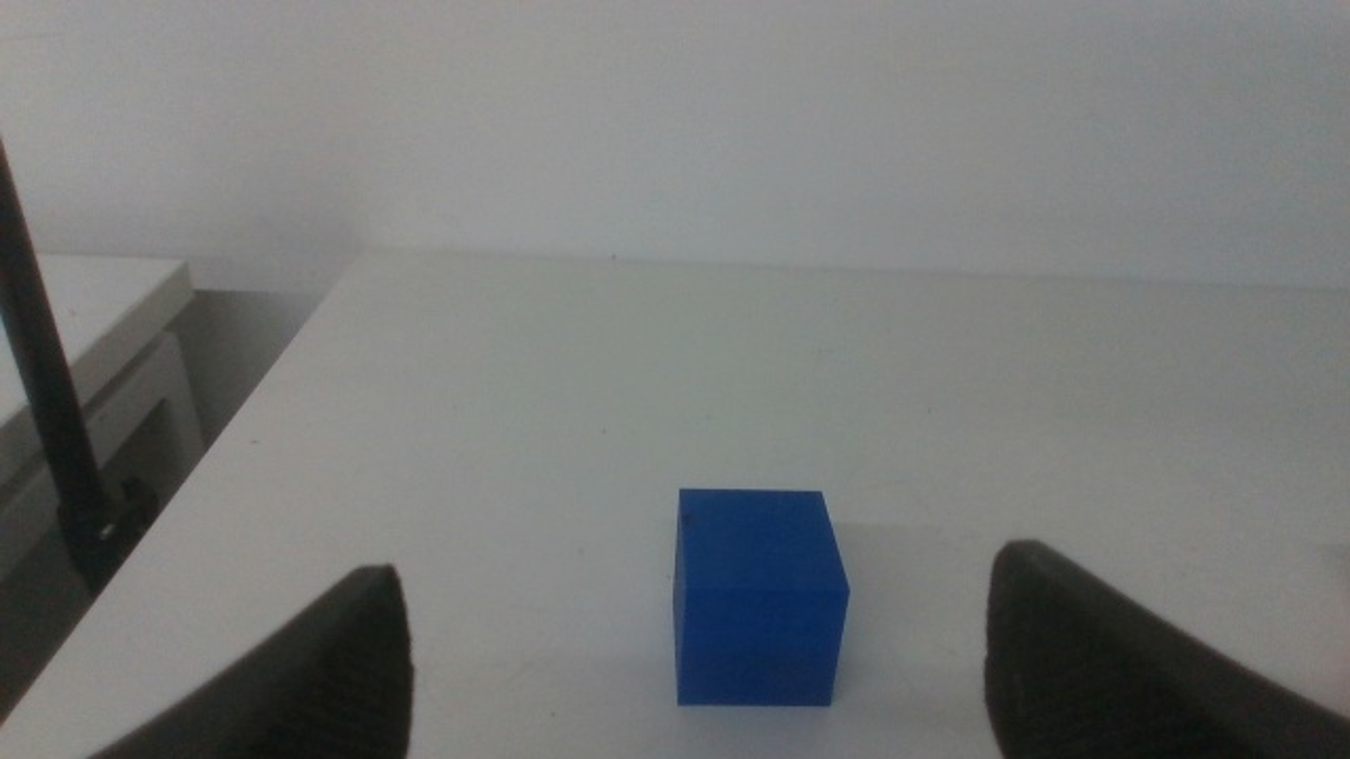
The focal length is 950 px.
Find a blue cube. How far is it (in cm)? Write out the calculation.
Pixel: (762, 582)
Opposite edges: (758, 702), (763, 492)
Span in pixels = √((763 − 758)² + (702 − 492)²) = 210 px
Physical span ≈ 6.8 cm
Distance = focal length × physical span / span in pixels = 950 × 6.8 / 210 = 30.8 cm
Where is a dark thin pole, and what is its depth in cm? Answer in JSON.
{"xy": [26, 308], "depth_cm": 41.3}
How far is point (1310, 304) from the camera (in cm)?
61.7
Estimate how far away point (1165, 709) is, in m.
0.079
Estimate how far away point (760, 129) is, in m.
0.598
